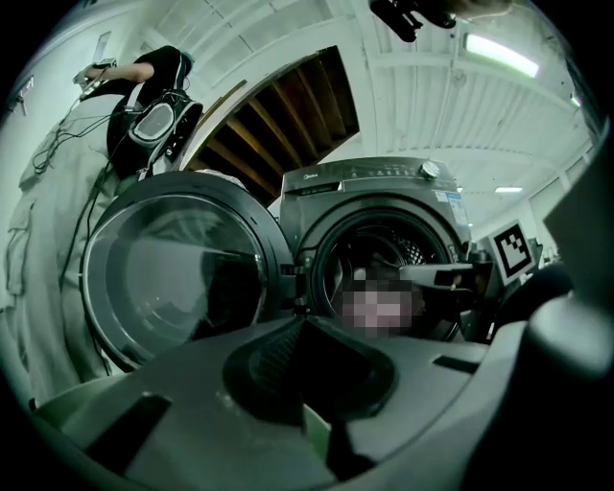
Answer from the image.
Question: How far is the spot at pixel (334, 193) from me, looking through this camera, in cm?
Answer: Approximately 39.9cm

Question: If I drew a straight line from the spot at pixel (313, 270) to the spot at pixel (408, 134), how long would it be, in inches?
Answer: Approximately 109.2in

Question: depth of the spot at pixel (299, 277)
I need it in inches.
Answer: Approximately 14.3in

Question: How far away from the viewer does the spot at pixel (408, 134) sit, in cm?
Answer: Approximately 168.4cm

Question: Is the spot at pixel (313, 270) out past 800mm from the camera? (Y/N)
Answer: N

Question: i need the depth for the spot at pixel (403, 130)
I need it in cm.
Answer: Approximately 162.4cm

